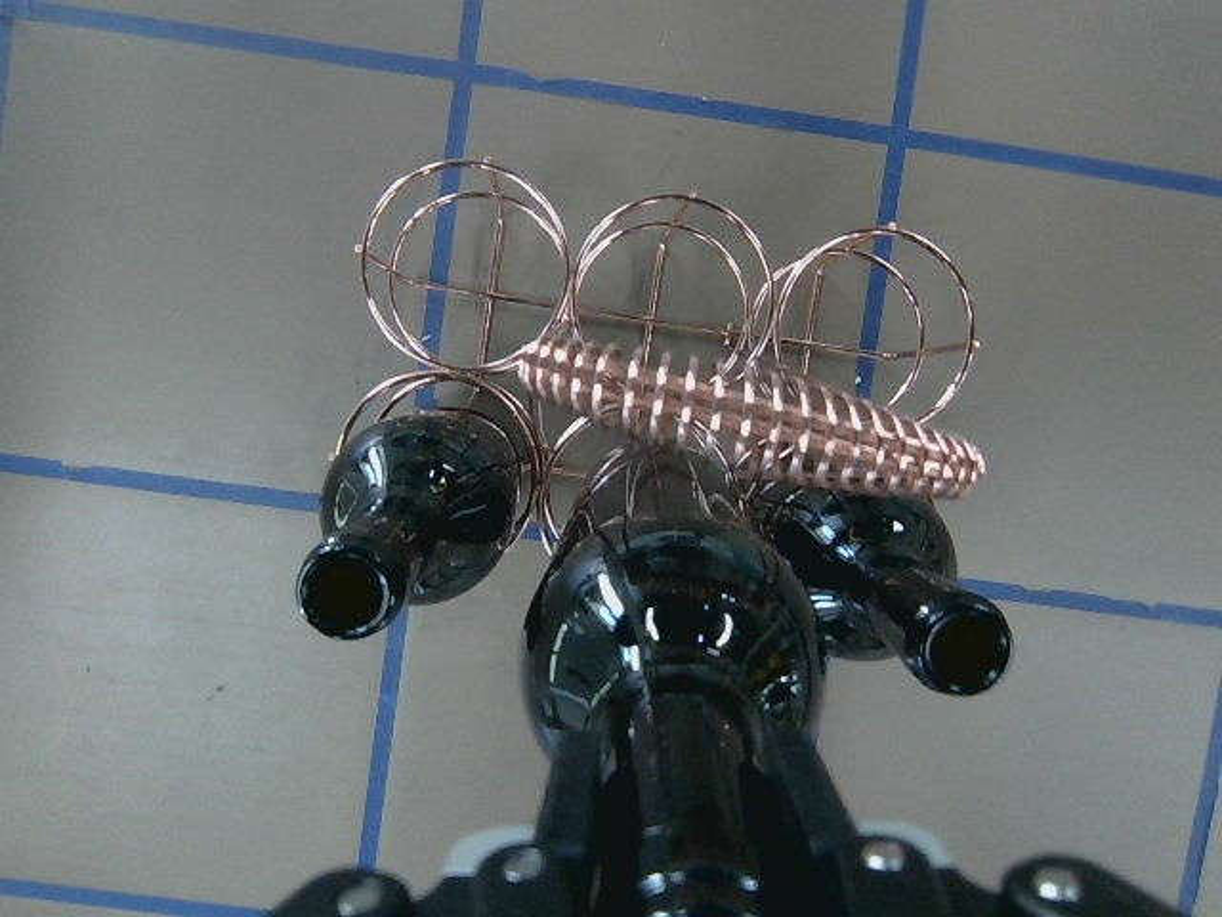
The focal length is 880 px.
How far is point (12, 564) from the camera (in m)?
0.479
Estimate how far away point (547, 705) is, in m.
0.196
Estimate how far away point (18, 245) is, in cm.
46.6
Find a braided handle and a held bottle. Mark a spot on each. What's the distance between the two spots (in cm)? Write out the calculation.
Braided handle: pixel (764, 402), depth: about 16.6 cm
Held bottle: pixel (669, 650), depth: about 17.9 cm
Difference in the image plane: about 5.3 cm
Depth difference = 17.9 - 16.6 = 1.3 cm
Total distance = sqrt(difference in the image plane^2 + depth difference^2) = sqrt(5.3^2 + 1.3^2) = 5.5 cm
